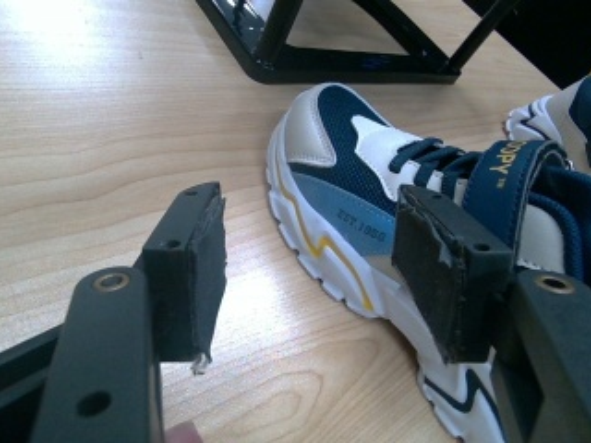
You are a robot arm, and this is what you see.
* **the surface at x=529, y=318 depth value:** 64 mm
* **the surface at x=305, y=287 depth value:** 194 mm
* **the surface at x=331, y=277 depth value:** 194 mm
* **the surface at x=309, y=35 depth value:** 356 mm
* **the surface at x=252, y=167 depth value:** 227 mm
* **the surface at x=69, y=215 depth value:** 164 mm
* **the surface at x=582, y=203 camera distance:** 162 mm
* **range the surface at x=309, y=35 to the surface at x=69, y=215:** 273 mm
